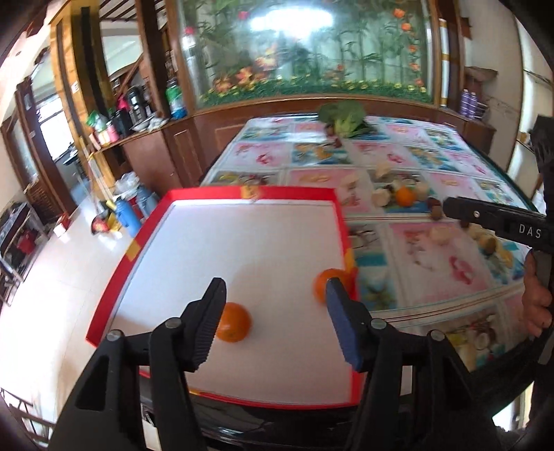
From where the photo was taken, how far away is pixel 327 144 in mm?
476

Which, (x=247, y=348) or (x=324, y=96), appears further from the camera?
(x=324, y=96)

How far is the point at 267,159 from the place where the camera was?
0.442m

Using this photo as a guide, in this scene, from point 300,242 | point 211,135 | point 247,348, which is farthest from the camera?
point 211,135

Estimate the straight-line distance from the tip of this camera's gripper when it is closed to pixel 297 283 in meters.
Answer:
0.084

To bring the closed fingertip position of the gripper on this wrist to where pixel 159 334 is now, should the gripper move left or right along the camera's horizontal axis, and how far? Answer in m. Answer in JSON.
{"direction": "left", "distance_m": 0.043}

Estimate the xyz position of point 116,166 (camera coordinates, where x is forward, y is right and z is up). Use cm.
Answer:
(155.1, -151.1, 59.4)

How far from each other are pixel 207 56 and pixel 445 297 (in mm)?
1644

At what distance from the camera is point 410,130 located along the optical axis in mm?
521

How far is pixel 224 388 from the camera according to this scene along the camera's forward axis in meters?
0.137

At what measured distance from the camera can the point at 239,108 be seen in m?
1.232

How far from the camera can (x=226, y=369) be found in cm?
14.9

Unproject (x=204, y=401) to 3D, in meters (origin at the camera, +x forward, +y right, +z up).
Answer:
(0.125, -0.058, -0.142)

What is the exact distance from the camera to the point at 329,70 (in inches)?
42.52

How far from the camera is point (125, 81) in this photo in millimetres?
1182

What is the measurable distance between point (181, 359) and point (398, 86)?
169.7 centimetres

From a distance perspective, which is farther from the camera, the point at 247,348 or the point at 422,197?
the point at 422,197

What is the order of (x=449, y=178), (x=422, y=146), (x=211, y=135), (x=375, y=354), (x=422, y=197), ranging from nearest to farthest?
(x=375, y=354), (x=422, y=197), (x=449, y=178), (x=422, y=146), (x=211, y=135)

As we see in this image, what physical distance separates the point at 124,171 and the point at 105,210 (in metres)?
0.490

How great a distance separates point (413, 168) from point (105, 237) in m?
2.270

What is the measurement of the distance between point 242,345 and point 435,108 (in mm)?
1746

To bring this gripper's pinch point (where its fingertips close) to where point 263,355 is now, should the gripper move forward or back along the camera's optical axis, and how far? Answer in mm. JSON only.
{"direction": "forward", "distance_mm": 28}

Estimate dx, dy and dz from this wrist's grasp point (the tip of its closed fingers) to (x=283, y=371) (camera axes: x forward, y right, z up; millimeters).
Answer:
(16, 7, -82)

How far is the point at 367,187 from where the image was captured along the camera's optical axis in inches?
13.00

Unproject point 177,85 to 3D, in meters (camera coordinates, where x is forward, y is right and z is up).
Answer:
(1.097, -0.664, 0.977)

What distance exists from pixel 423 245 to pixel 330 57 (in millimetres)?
1392

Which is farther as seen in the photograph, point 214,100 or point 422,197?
point 214,100
